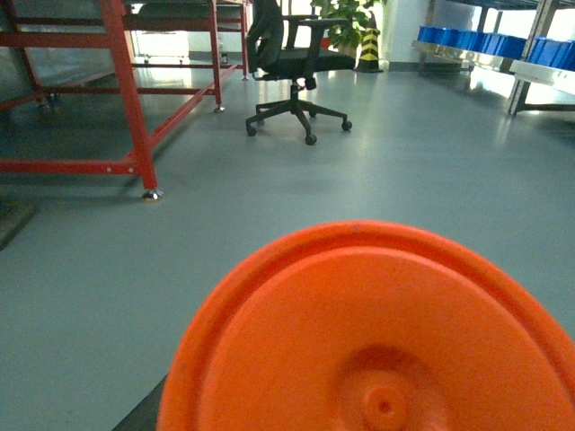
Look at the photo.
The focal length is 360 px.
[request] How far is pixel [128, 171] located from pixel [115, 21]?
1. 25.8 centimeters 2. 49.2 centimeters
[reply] 2.
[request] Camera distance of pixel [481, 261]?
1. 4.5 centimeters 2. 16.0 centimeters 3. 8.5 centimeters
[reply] 3.
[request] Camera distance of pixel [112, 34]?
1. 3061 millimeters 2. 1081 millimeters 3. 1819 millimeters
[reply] 2.
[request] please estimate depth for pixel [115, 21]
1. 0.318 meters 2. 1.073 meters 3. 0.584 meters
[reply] 2.
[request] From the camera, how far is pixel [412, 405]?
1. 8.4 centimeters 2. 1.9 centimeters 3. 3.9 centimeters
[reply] 1.
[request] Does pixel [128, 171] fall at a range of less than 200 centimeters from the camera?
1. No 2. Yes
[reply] 2.
